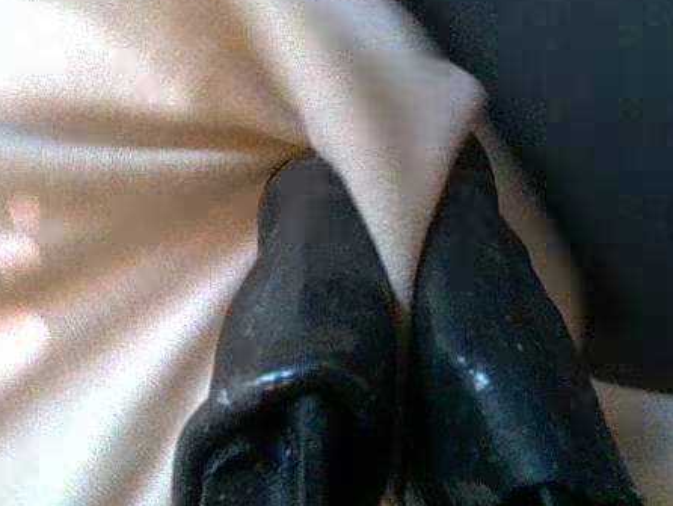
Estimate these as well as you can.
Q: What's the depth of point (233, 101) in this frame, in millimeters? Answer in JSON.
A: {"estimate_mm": 79}
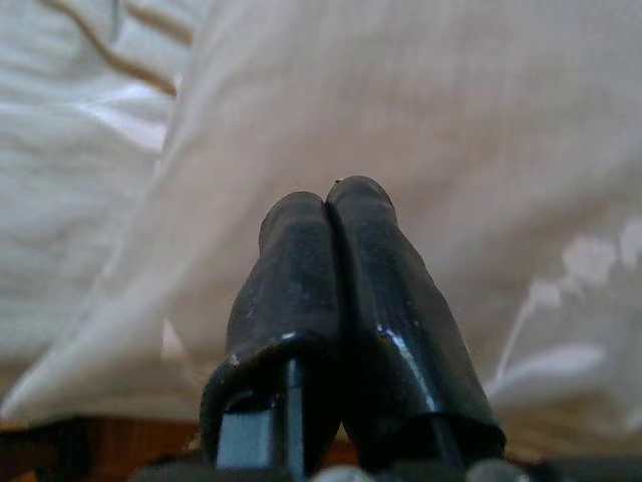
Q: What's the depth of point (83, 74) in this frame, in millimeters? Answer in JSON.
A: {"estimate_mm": 247}
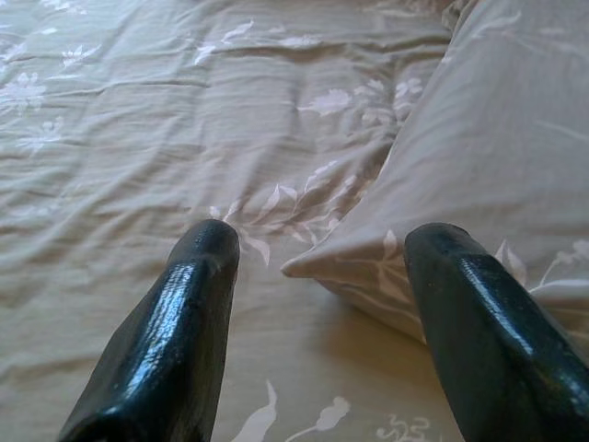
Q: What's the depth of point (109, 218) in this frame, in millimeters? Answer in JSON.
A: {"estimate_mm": 393}
